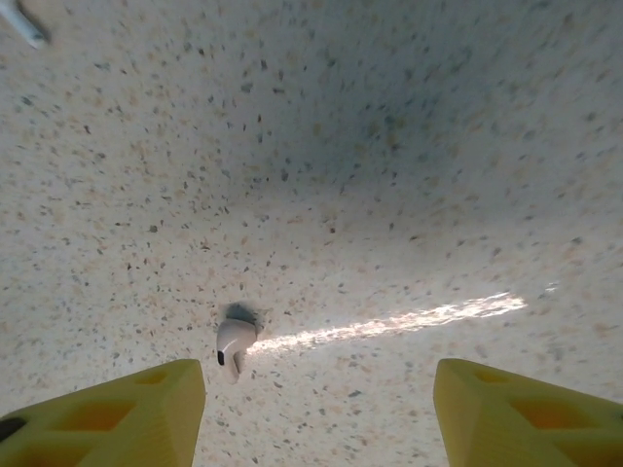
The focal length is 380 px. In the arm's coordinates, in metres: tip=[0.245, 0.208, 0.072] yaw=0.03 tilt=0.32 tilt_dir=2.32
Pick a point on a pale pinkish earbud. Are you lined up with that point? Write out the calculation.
Pale pinkish earbud: at (234, 345)
Going straight down, the gripper lands at: (350, 293)
Offset right in the picture ≈ -0.046 m
Offset up in the picture ≈ -0.022 m
Picture right, in the arm's axes = (cos(yaw), sin(yaw)) = (cos(0.03), sin(0.03)) = (1.000, 0.030)
Picture up, in the arm's axes = (-sin(yaw), cos(yaw)) = (-0.030, 1.000)
Move = offset right * picture right + offset up * picture up = -0.046 * (1.000, 0.030) + (-0.022) * (-0.030, 1.000) = (-0.045, -0.023) m
Goal = tip + move = (0.245, 0.208) + (-0.045, -0.023) = (0.200, 0.185) m
Length of the move = sqrt((-0.045)^2 + (-0.023)^2) = 0.051 m
Lined up (within 0.02 m)? 0.051 >= 0.02, so no
